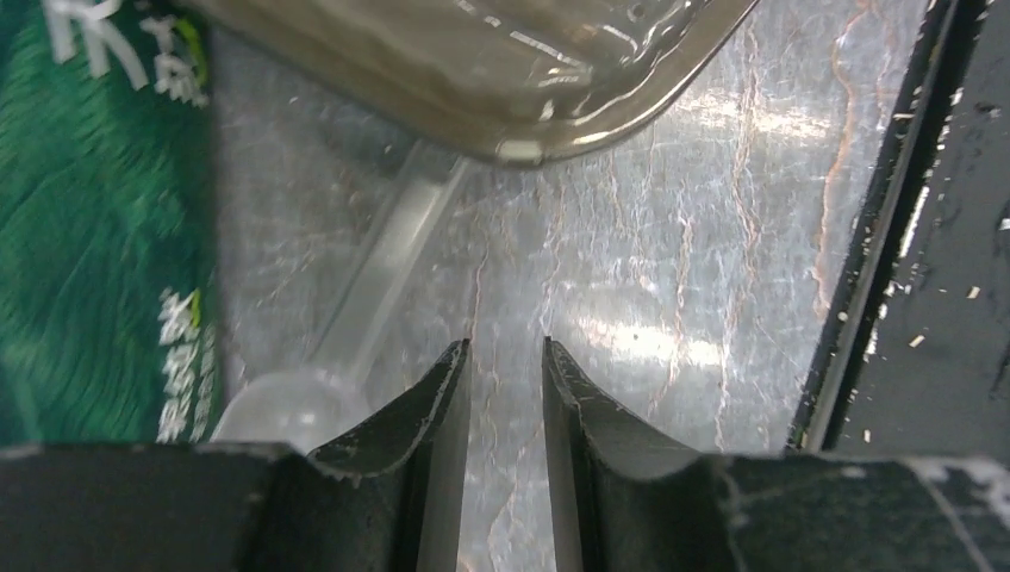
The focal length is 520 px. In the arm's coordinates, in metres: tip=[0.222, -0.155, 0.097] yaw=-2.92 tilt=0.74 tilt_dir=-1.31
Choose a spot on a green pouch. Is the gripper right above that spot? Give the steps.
Green pouch: pixel (110, 378)
Spot straight below the gripper: (514, 302)
Error right in the image: about -0.131 m
Error up in the image: about -0.014 m
Image right, in the arm's axes = (cos(yaw), sin(yaw)) = (cos(-2.92), sin(-2.92)) = (-0.976, -0.220)
Image up, in the arm's axes = (-sin(yaw), cos(yaw)) = (0.220, -0.976)
Move = error right * image right + error up * image up = -0.131 * (-0.976, -0.220) + (-0.014) * (0.220, -0.976) = (0.125, 0.042) m
New position = tip + move = (0.222, -0.155) + (0.125, 0.042) = (0.347, -0.113) m
Length of the move = sqrt(0.125^2 + 0.042^2) = 0.132 m
Lined up (within 0.02 m)? 0.132 >= 0.02, so no
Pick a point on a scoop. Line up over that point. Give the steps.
Scoop: pixel (303, 404)
Spot straight below the gripper: (514, 302)
Error right in the image: about -0.098 m
Error up in the image: about -0.049 m
Image right, in the arm's axes = (cos(yaw), sin(yaw)) = (cos(-2.92), sin(-2.92)) = (-0.976, -0.220)
Image up, in the arm's axes = (-sin(yaw), cos(yaw)) = (0.220, -0.976)
Move = error right * image right + error up * image up = -0.098 * (-0.976, -0.220) + (-0.049) * (0.220, -0.976) = (0.085, 0.069) m
New position = tip + move = (0.222, -0.155) + (0.085, 0.069) = (0.307, -0.086) m
Length of the move = sqrt(0.085^2 + 0.069^2) = 0.109 m
Lined up before the move (within 0.02 m)? 0.109 >= 0.02, so no
